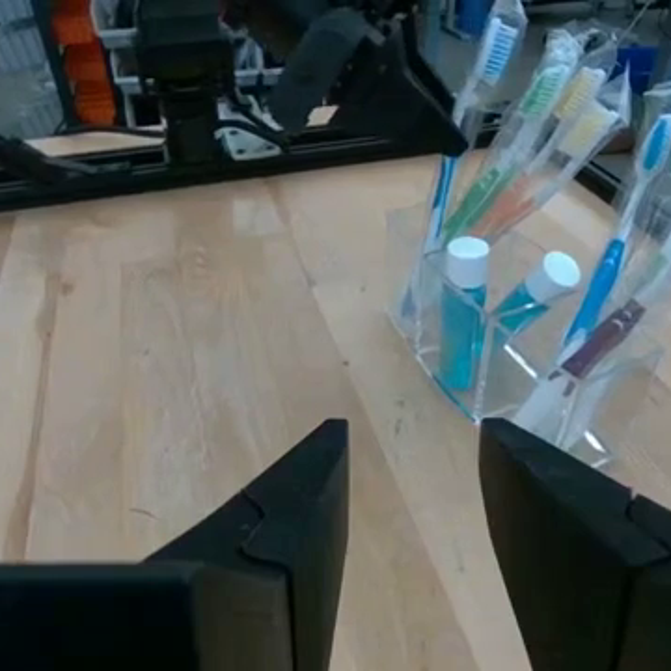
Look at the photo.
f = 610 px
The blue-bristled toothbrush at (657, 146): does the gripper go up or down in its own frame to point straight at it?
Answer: up
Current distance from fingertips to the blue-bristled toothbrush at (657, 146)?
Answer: roughly 0.24 metres
